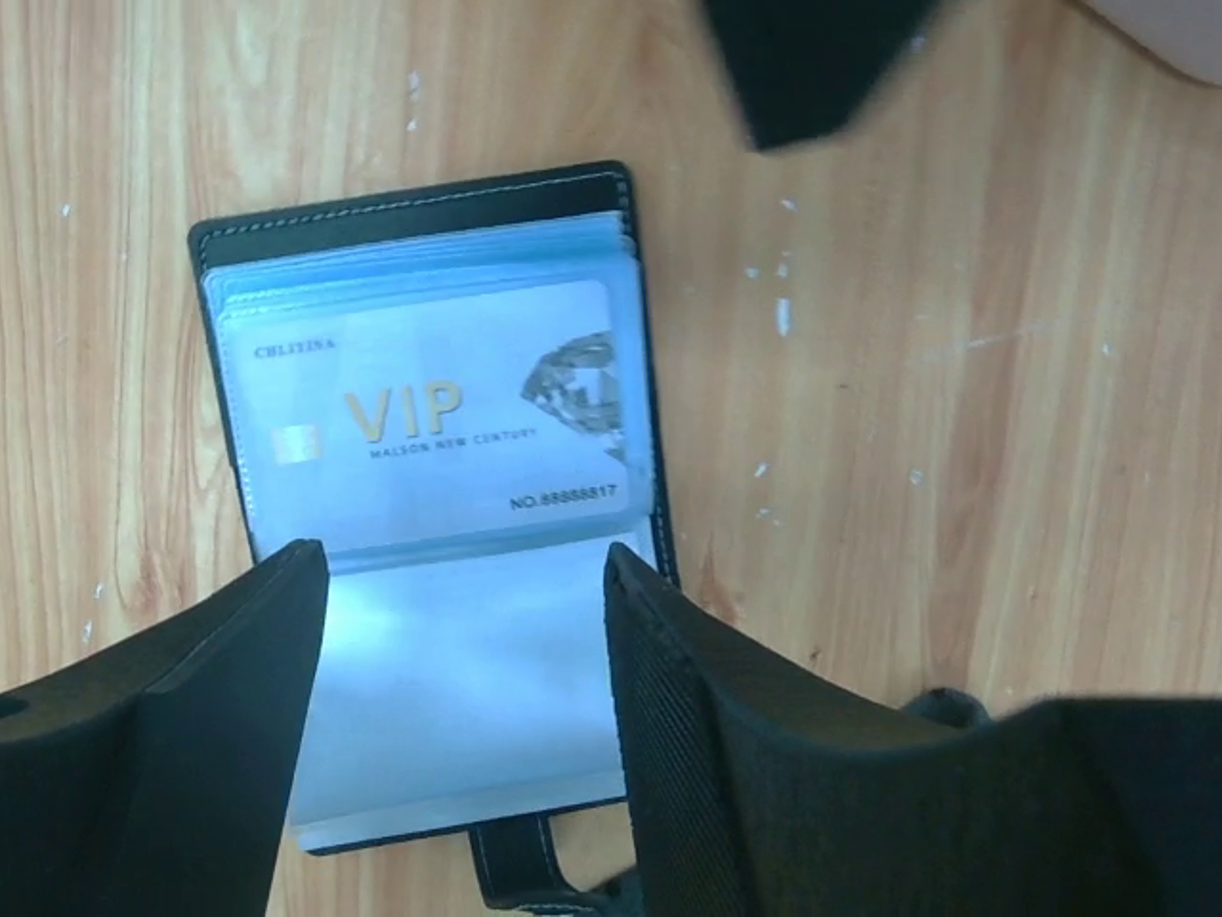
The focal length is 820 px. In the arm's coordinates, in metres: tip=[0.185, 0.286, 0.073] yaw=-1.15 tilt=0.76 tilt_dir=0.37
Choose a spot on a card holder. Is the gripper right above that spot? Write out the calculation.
Card holder: at (453, 291)
Spot straight below the gripper: (455, 515)
Gap right in the image ≈ 0.000 m
Gap up in the image ≈ 0.052 m
Image right, in the arm's axes = (cos(yaw), sin(yaw)) = (cos(-1.15), sin(-1.15)) = (0.408, -0.913)
Image up, in the arm's axes = (-sin(yaw), cos(yaw)) = (0.913, 0.408)
Move = gap right · image right + gap up · image up = 0.000 · (0.408, -0.913) + 0.052 · (0.913, 0.408) = (0.047, 0.021) m
New position = tip + move = (0.185, 0.286) + (0.047, 0.021) = (0.232, 0.307) m
Length of the move = √(0.047² + 0.021²) = 0.051 m
Lined up (within 0.02 m)? 0.051 ≥ 0.02, so no
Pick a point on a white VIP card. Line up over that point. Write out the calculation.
White VIP card: at (426, 411)
Spot straight below the gripper: (455, 515)
Gap right in the image ≈ -0.006 m
Gap up in the image ≈ 0.025 m
Image right, in the arm's axes = (cos(yaw), sin(yaw)) = (cos(-1.15), sin(-1.15)) = (0.408, -0.913)
Image up, in the arm's axes = (-sin(yaw), cos(yaw)) = (0.913, 0.408)
Move = gap right · image right + gap up · image up = -0.006 · (0.408, -0.913) + 0.025 · (0.913, 0.408) = (0.020, 0.016) m
New position = tip + move = (0.185, 0.286) + (0.020, 0.016) = (0.205, 0.302) m
Length of the move = √(0.020² + 0.016²) = 0.026 m
Lined up before the move (within 0.02 m)? 0.026 ≥ 0.02, so no
